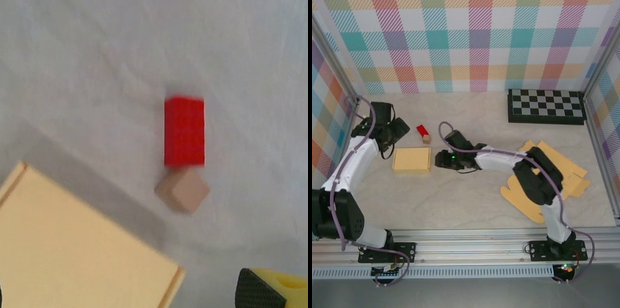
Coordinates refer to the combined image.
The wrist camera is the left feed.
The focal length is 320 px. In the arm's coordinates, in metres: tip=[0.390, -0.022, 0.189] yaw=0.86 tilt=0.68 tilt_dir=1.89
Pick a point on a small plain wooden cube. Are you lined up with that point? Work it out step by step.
Small plain wooden cube: pixel (182, 191)
Spot straight below the gripper: (42, 239)
Offset right in the image ≈ 0.117 m
Offset up in the image ≈ 0.033 m
Image right, in the arm's axes = (cos(yaw), sin(yaw)) = (cos(0.86), sin(0.86)) = (0.652, 0.758)
Image up, in the arm's axes = (-sin(yaw), cos(yaw)) = (-0.758, 0.652)
Move = offset right × image right + offset up × image up = 0.117 × (0.652, 0.758) + 0.033 × (-0.758, 0.652) = (0.051, 0.110) m
Target = tip + move = (0.390, -0.022) + (0.051, 0.110) = (0.441, 0.088) m
Distance to move = √(0.051² + 0.110²) = 0.121 m
Lined up (within 0.02 m)? 0.121 ≥ 0.02, so no
